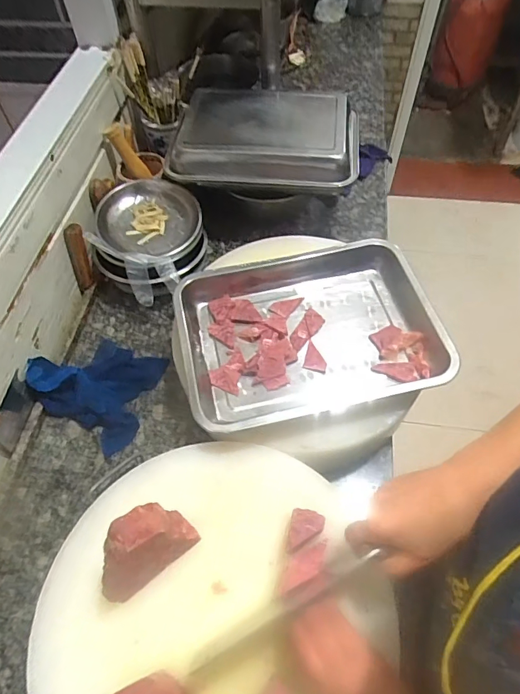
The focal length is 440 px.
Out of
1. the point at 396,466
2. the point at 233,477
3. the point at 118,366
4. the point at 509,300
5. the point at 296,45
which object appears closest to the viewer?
the point at 233,477

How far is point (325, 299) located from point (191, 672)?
1.600 ft

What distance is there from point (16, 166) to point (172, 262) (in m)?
0.589

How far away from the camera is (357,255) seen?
2.247ft

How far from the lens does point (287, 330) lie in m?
0.633

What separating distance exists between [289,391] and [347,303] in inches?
6.93

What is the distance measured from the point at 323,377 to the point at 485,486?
0.269 m

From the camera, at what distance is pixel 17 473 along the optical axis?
63.5 centimetres

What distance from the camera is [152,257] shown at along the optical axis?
73.1cm

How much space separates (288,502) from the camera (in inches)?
20.46

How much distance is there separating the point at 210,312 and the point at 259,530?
316 millimetres

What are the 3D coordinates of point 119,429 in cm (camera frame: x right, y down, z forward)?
(-21.2, 12.5, 67.2)

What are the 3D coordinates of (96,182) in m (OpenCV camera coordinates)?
(-0.291, -0.292, 0.790)

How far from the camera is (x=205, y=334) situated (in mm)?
651

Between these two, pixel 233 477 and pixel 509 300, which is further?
pixel 509 300

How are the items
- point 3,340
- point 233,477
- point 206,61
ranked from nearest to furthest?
1. point 233,477
2. point 3,340
3. point 206,61

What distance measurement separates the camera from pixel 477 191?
7.412 feet

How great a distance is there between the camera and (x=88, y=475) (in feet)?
2.097

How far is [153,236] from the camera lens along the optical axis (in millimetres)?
793

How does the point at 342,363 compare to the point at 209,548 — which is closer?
the point at 209,548

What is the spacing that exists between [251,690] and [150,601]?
0.435ft

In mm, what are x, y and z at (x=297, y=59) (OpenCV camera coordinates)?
(103, -797, 1231)

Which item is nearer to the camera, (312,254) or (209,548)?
(209,548)
